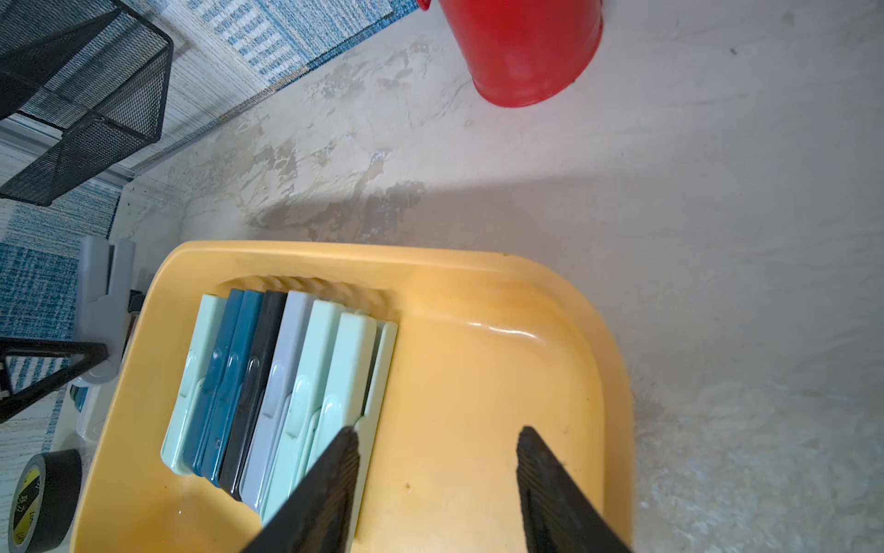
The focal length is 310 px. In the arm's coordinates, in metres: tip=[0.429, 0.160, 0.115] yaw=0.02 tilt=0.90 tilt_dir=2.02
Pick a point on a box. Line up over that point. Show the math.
Box: at (478, 383)
Where the gripper would land: (515, 423)
Gap right in the picture ≈ -0.021 m
Gap up in the picture ≈ 0.019 m
Picture right, in the arm's axes = (cos(yaw), sin(yaw)) = (cos(0.02), sin(0.02)) = (1.000, 0.020)
Picture up, in the arm's axes = (-sin(yaw), cos(yaw)) = (-0.020, 1.000)
Move = gap right × picture right + gap up × picture up = -0.021 × (1.000, 0.020) + 0.019 × (-0.020, 1.000) = (-0.021, 0.019) m
Goal = tip + move = (0.429, 0.160) + (-0.021, 0.019) = (0.408, 0.179) m
Distance to move = √((-0.021)² + 0.019²) = 0.028 m
Lined up before moving (within 0.02 m)? 0.028 ≥ 0.02, so no
